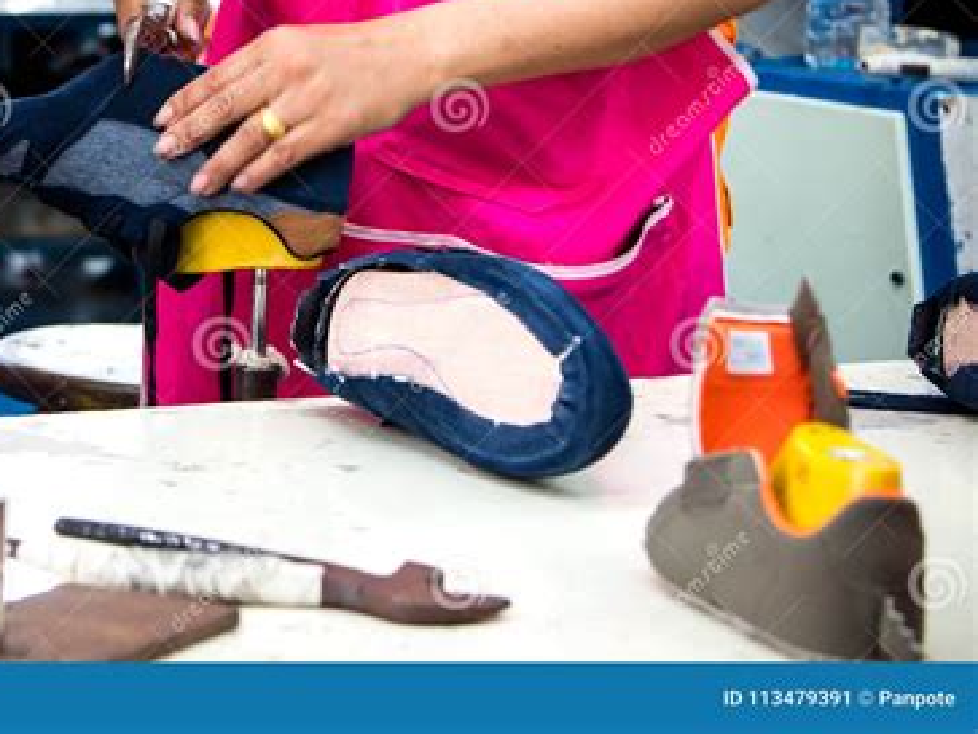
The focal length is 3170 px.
distance from camera to the white shoe insole at column 444, row 345, in m?
Answer:
Maybe 1.85m.
how wide would u say the white shoe insole at column 444, row 345 is
Give it in m.
Answer:
Probably around 0.06m.
